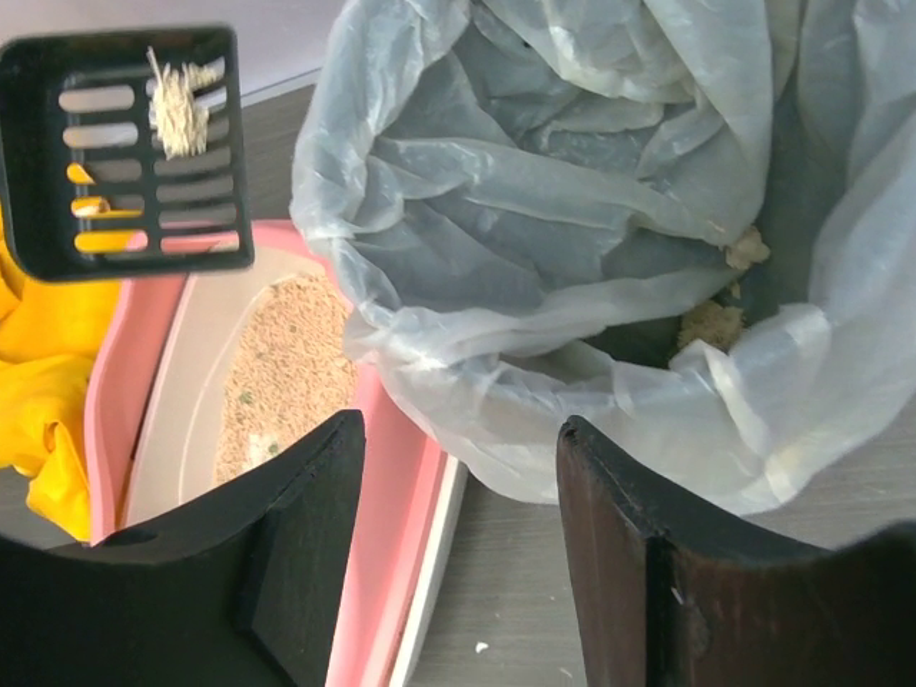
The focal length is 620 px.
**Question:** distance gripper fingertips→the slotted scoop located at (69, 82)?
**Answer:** about 24.6 cm

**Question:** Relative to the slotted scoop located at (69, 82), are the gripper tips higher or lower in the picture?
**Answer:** lower

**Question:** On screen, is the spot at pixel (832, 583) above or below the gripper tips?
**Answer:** below

